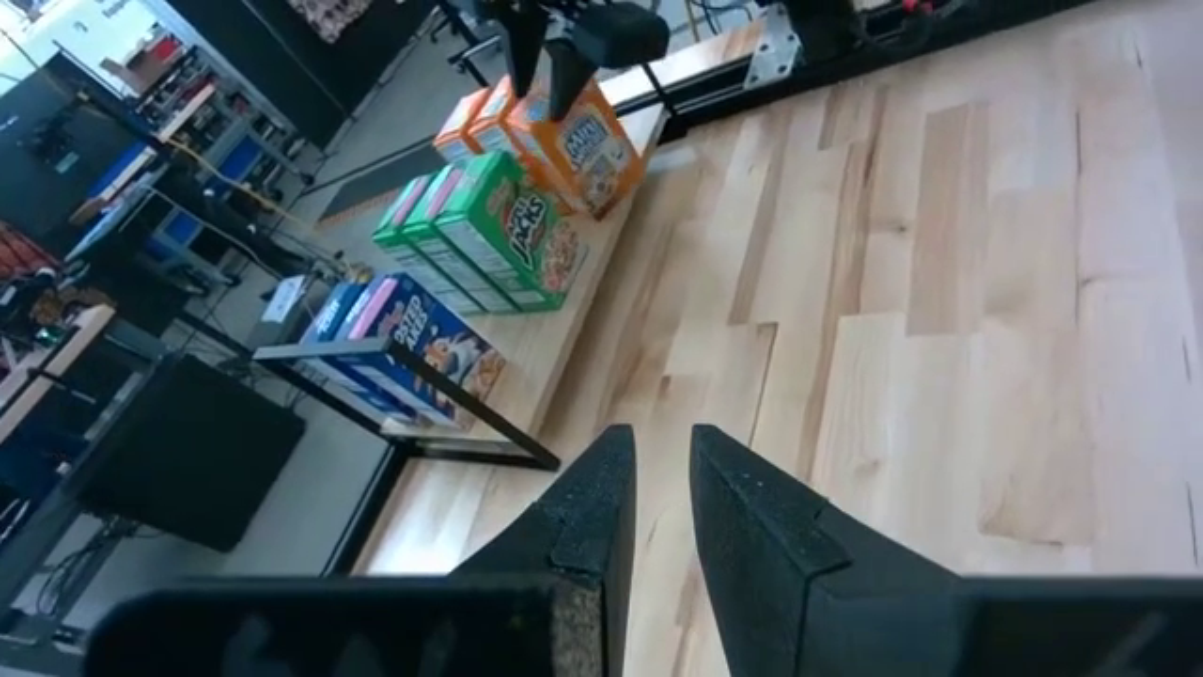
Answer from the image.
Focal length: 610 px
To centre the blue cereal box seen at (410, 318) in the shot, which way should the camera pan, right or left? left
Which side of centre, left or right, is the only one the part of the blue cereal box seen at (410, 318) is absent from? right
